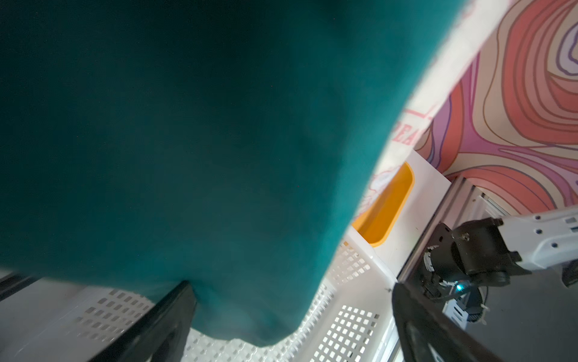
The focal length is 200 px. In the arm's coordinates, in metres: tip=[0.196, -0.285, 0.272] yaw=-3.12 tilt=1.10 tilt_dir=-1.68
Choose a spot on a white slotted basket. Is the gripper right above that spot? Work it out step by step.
White slotted basket: pixel (346, 331)
Where the gripper would land: (245, 317)
Gap right in the image: about 0.137 m
Gap up in the image: about -0.015 m
Image right, in the arm's axes = (cos(yaw), sin(yaw)) = (cos(-3.12), sin(-3.12)) = (-1.000, -0.022)
Image up, in the arm's axes = (-sin(yaw), cos(yaw)) = (0.022, -1.000)
Move = gap right * image right + gap up * image up = 0.137 * (-1.000, -0.022) + (-0.015) * (0.022, -1.000) = (-0.137, 0.012) m
Target = tip + move = (0.196, -0.285) + (-0.137, 0.012) = (0.059, -0.273) m
Distance to move = sqrt((-0.137)^2 + 0.012^2) = 0.138 m
Lined up (within 0.02 m)? 0.138 >= 0.02, so no
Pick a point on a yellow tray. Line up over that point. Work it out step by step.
Yellow tray: pixel (374, 223)
Where the gripper would land: (245, 317)
Gap right in the image: about 0.244 m
Gap up in the image: about 0.158 m
Image right, in the arm's axes = (cos(yaw), sin(yaw)) = (cos(-3.12), sin(-3.12)) = (-1.000, -0.022)
Image up, in the arm's axes = (-sin(yaw), cos(yaw)) = (0.022, -1.000)
Move = gap right * image right + gap up * image up = 0.244 * (-1.000, -0.022) + 0.158 * (0.022, -1.000) = (-0.241, -0.163) m
Target = tip + move = (0.196, -0.285) + (-0.241, -0.163) = (-0.045, -0.448) m
Distance to move = sqrt((-0.241)^2 + (-0.163)^2) = 0.291 m
Lined up before the move (within 0.02 m)? 0.291 >= 0.02, so no
